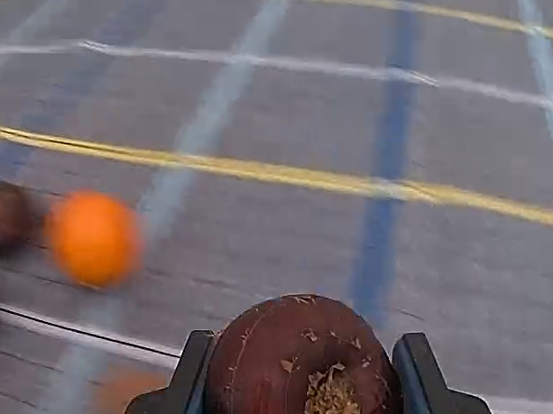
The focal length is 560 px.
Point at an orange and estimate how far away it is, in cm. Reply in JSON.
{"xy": [91, 230], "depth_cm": 21.4}
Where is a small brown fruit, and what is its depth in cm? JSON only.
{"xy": [301, 389], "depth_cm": 9.7}
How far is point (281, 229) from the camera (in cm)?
25.5
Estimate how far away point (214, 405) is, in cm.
9.7
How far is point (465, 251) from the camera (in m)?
0.245
